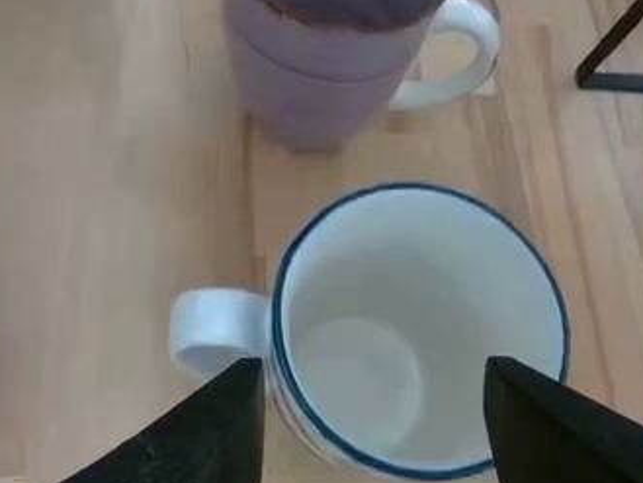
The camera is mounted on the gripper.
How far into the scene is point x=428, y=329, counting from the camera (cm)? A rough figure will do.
I'd say 26 centimeters.
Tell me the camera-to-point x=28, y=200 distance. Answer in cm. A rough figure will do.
Approximately 28 centimeters.
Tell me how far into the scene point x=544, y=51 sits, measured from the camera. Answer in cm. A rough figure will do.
Maybe 37 centimeters.
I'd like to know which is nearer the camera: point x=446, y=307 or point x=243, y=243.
Point x=446, y=307.
